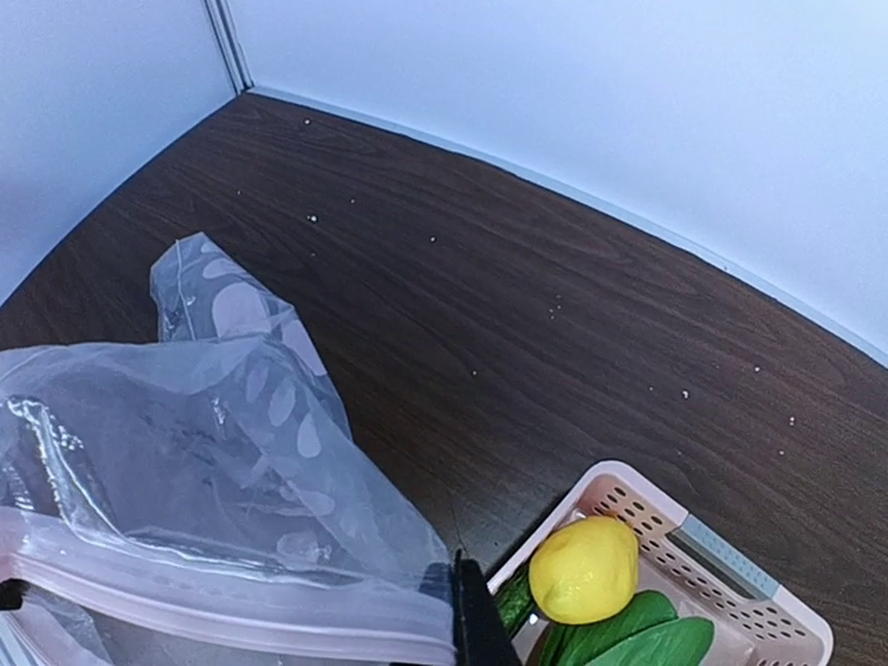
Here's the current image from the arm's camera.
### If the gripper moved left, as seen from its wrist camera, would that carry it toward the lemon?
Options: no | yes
no

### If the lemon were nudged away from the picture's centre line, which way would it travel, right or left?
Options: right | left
right

